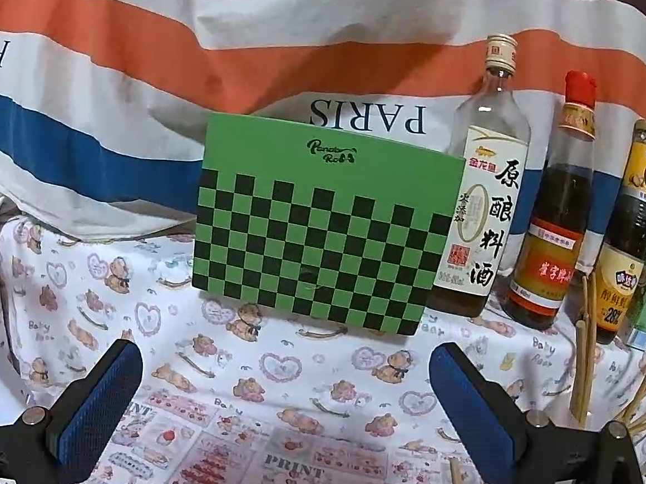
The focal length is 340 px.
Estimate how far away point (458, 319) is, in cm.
26.8
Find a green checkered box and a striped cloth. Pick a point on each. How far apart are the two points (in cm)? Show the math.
Green checkered box: pixel (317, 222), depth ≈ 22.2 cm
Striped cloth: pixel (113, 9), depth ≈ 21.9 cm
Gap in the image plane ≈ 25.6 cm
Depth gap = 22.2 - 21.9 = 0.3 cm
Distance = √(gap in the image plane² + depth gap²) = √(25.6² + 0.3²) = 25.6 cm
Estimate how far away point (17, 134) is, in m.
0.262
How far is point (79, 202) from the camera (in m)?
0.290
